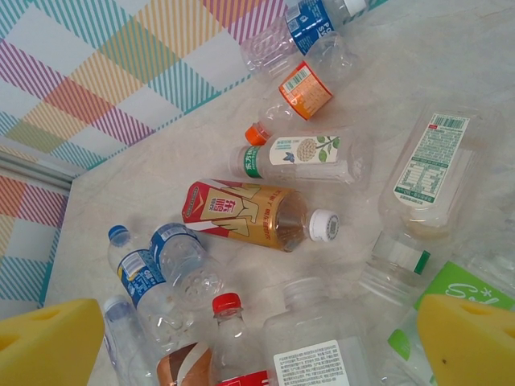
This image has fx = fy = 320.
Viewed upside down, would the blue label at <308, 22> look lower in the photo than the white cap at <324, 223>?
yes
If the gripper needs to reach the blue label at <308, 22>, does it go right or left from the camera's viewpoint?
right
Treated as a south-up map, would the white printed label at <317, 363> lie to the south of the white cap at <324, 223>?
no
